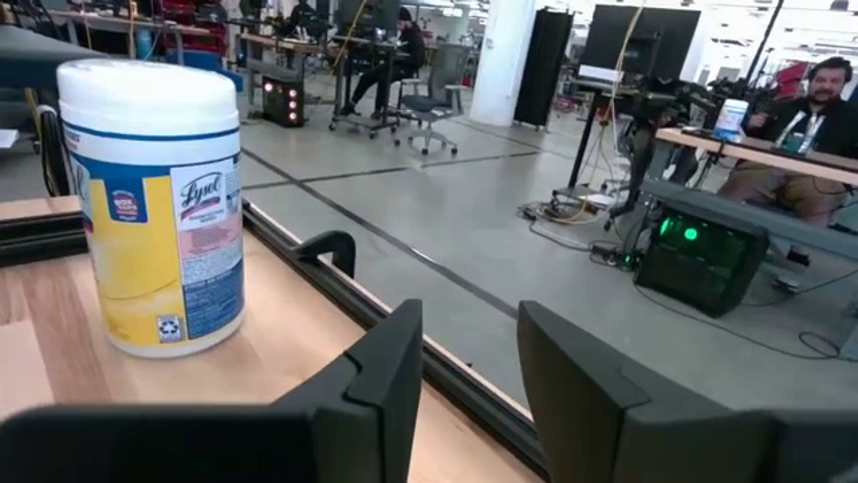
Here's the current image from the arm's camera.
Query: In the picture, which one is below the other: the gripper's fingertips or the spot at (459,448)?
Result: In the picture, the spot at (459,448) is below the gripper's fingertips.
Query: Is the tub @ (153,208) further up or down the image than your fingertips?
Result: The tub @ (153,208) is further up in the image.
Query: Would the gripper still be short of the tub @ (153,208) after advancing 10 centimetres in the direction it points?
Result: yes
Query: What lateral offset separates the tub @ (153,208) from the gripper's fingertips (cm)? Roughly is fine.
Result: It's 19 centimetres left.
